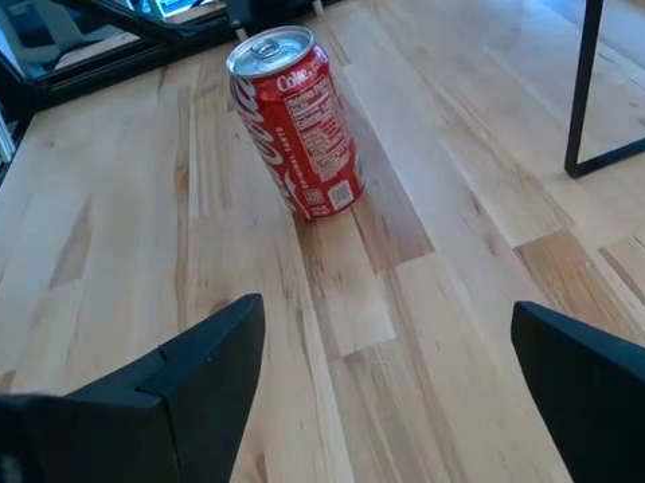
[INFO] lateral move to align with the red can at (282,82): left 53 mm
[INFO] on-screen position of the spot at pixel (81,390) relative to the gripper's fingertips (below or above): below
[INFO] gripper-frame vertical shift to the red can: up 54 mm
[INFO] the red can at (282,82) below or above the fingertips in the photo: above
